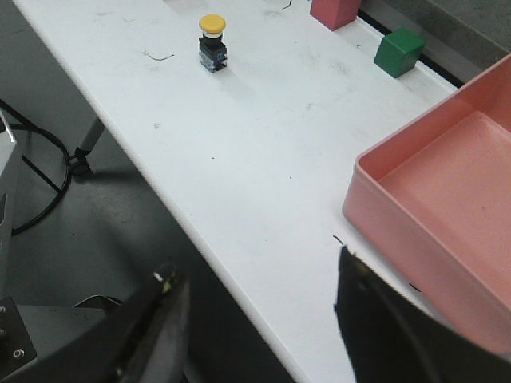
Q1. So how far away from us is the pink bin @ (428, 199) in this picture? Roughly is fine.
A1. About 0.50 m from the camera.

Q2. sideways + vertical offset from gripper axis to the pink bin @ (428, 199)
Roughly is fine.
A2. The gripper should go 0.22 m to the right and 0.12 m down.

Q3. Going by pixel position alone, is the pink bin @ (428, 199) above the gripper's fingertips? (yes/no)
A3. Yes.

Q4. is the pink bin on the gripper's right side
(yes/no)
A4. Yes.

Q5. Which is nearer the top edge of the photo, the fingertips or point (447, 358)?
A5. The fingertips are closer to the top edge than point (447, 358).

